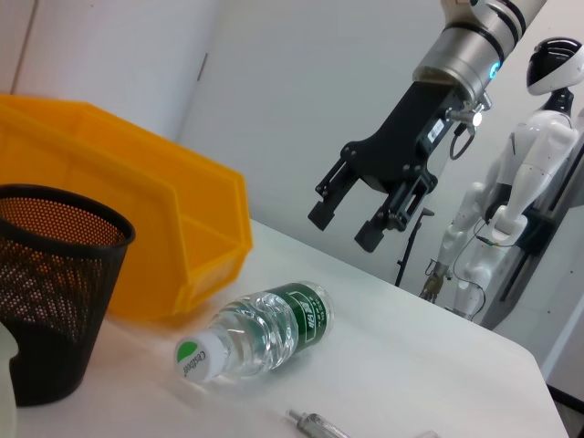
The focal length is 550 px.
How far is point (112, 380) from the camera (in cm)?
36.6
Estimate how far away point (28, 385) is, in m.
0.31
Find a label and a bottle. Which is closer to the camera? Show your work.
Label: at (305, 301), depth ≈ 45.8 cm
Bottle: at (268, 326), depth ≈ 41.1 cm
Depths: 41.1 < 45.8
Closer: bottle
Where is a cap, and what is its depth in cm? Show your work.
Position in the image: (199, 353)
Edges: (175, 366), (225, 348)
Apparent size = sqrt((225 - 175)^2 + (366 - 348)^2) = 53 px
Physical size ≈ 3.5 cm
Depth = focal length * physical size / apparent size = 550 * 3.5 / 53 = 36.3 cm
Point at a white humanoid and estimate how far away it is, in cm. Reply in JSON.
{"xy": [542, 141], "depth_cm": 175.9}
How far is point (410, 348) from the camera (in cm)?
60.9
